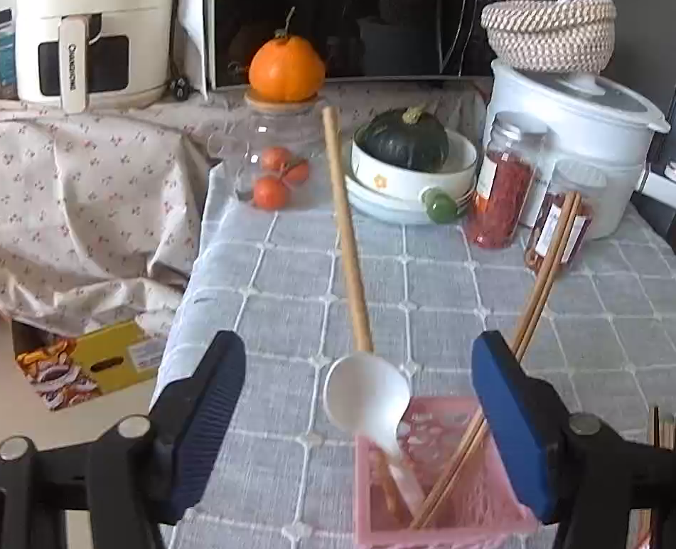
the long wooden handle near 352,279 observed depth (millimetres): 168
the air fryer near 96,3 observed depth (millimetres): 391
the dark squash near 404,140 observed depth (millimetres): 456
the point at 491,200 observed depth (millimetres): 434
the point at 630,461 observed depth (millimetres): 64
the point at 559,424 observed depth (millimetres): 77
